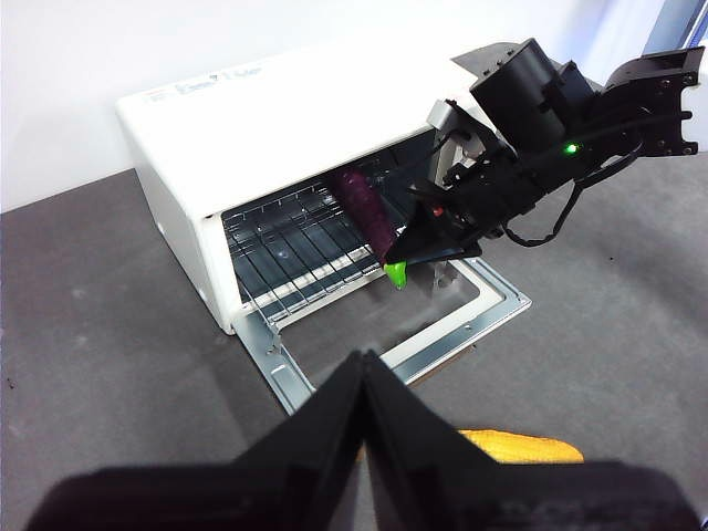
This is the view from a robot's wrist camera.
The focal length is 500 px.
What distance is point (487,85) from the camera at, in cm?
~37.2 centimeters.
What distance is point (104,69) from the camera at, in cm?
~65.6 centimeters.
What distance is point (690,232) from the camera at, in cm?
~71.0 centimeters.
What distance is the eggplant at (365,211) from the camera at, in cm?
~58.5 centimeters.
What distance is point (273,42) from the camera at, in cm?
~77.7 centimeters.
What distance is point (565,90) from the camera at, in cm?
~36.2 centimeters.
